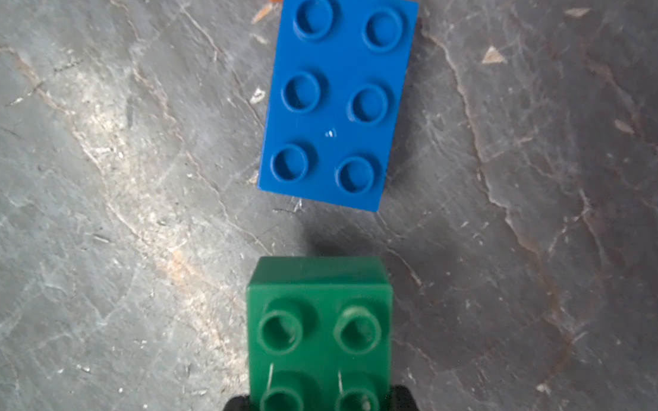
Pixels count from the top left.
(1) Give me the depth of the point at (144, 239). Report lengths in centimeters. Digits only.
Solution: 12.3
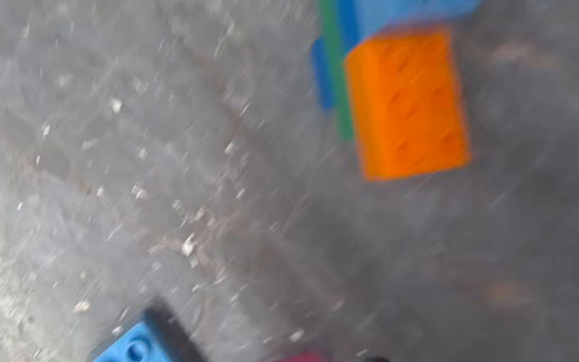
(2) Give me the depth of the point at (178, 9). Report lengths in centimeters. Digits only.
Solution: 20.8
